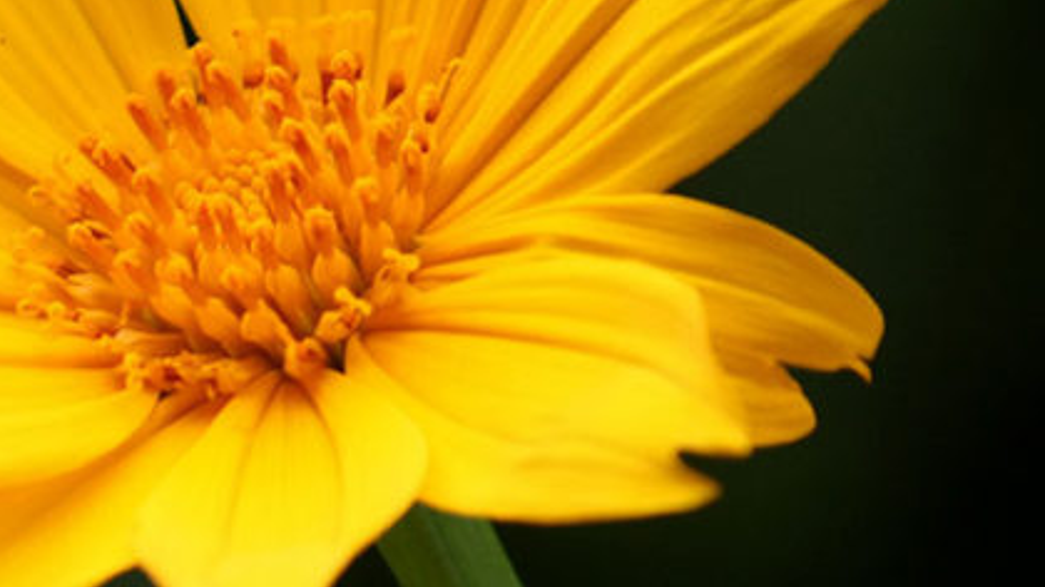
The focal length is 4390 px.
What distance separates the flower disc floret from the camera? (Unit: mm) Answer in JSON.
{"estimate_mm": 148}

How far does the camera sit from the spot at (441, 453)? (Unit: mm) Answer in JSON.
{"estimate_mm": 128}

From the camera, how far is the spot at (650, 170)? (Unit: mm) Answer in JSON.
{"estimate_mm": 133}

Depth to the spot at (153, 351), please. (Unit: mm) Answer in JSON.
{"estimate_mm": 147}

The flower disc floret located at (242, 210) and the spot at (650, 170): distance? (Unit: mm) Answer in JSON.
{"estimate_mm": 18}

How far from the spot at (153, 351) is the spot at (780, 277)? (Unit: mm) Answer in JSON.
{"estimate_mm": 25}

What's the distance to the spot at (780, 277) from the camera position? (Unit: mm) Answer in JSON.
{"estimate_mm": 129}

